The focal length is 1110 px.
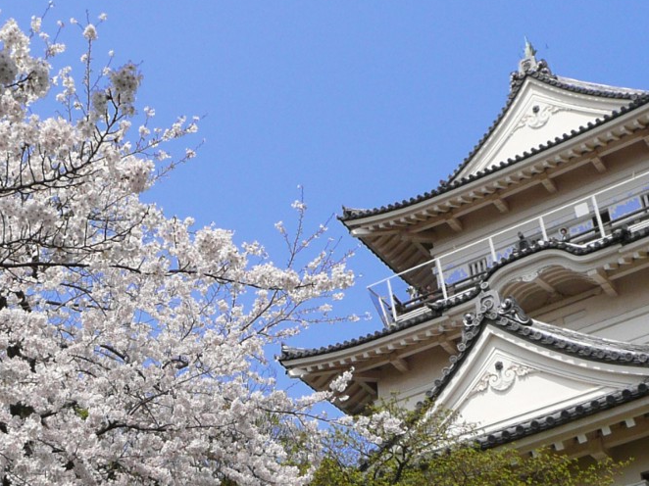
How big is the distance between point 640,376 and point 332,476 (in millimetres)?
5160

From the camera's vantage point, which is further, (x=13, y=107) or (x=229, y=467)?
(x=229, y=467)

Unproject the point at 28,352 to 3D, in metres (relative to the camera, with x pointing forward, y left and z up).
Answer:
(11.00, 3.01, -1.11)

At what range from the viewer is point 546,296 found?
2280 centimetres

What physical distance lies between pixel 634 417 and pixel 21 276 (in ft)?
28.6

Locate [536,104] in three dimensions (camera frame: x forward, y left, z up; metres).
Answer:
(28.29, -5.15, 3.34)

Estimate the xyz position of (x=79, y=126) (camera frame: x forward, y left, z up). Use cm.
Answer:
(737, 164, 77)

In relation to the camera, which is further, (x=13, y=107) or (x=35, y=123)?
(x=35, y=123)

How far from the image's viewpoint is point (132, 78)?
7.27 m

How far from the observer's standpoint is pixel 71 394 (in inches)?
419

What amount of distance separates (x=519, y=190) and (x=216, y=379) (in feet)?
45.2

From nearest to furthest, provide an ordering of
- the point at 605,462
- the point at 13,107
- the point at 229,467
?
the point at 13,107 → the point at 229,467 → the point at 605,462

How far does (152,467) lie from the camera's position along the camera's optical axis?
36.7 feet

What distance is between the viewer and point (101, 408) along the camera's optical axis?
10994 mm

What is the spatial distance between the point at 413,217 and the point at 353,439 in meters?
11.6

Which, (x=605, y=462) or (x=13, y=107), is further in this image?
(x=605, y=462)

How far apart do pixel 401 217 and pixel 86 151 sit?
1881 centimetres

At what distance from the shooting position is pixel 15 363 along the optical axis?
982 centimetres

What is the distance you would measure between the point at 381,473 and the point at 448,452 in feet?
3.18

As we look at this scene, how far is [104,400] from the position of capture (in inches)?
443

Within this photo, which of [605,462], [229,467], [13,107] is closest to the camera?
[13,107]

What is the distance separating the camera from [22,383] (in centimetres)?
1017

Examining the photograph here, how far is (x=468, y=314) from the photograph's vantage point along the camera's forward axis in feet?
69.3
